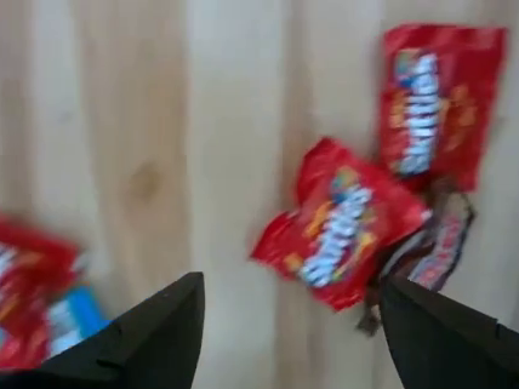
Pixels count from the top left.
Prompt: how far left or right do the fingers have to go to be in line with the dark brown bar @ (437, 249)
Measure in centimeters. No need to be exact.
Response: Right 8 cm

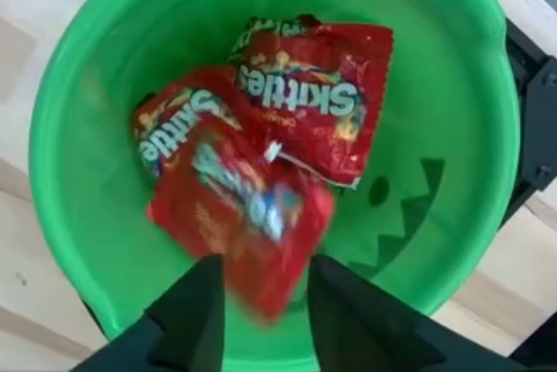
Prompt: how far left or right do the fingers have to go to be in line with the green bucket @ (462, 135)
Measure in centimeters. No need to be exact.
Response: Right 8 cm

